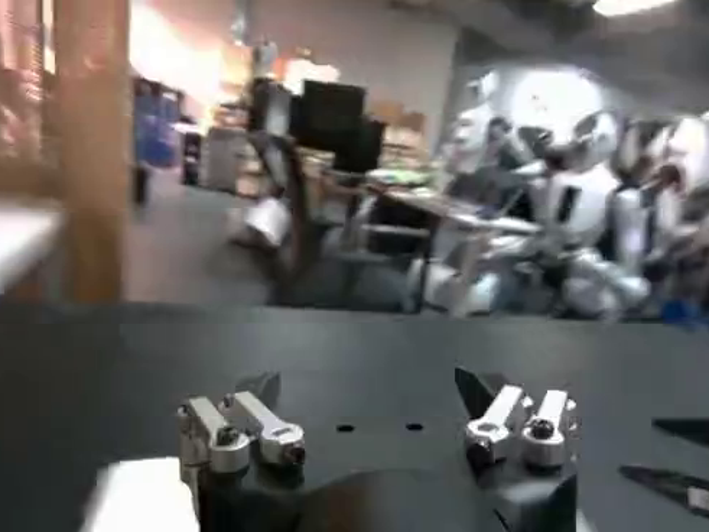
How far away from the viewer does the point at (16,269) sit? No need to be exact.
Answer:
approximately 75 cm
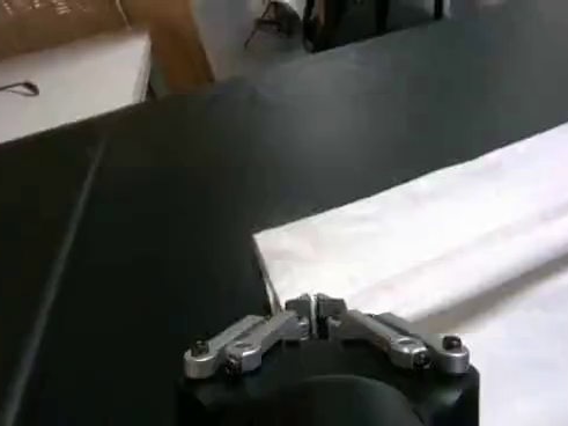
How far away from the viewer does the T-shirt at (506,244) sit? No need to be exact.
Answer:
approximately 25 cm
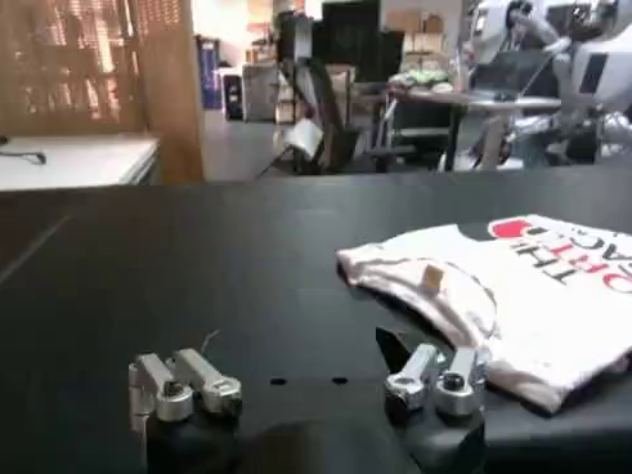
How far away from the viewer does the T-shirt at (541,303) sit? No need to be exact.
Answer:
approximately 36 cm
